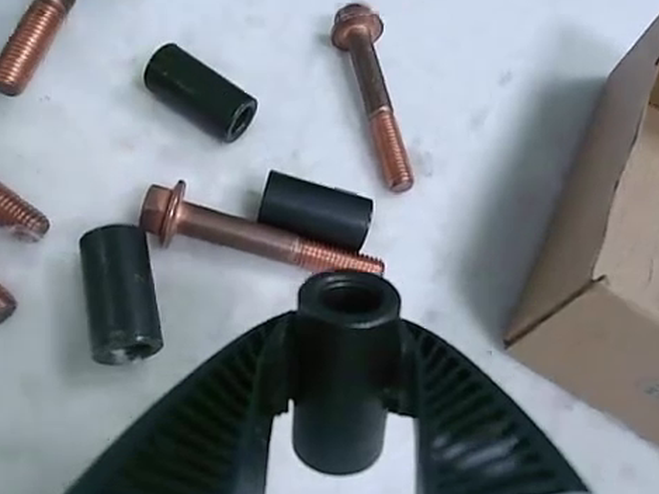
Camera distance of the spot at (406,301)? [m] 0.194 m or so.
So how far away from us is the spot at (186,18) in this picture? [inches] That's 9.1 in.
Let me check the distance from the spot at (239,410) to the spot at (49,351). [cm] About 8.7 cm.
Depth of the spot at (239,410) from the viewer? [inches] Close to 4.0 in.
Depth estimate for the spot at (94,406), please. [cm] Roughly 16.3 cm from the viewpoint.
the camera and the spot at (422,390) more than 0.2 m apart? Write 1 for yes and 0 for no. 0
